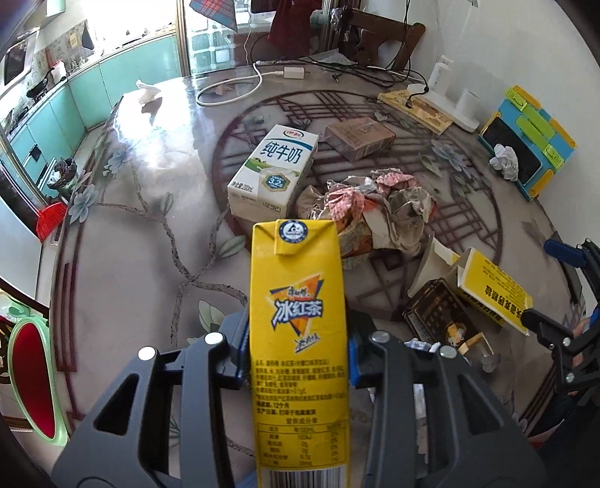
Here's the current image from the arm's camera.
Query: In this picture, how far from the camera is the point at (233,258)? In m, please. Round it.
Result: ~0.19 m.
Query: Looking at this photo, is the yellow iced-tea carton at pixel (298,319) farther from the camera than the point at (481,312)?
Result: No.
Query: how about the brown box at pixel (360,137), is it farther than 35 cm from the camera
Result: No.
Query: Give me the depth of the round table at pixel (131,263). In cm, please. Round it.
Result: ~18 cm.
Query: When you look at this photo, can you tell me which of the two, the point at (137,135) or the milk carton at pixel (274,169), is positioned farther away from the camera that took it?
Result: The point at (137,135).
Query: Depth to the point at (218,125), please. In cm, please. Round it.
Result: ~30 cm.
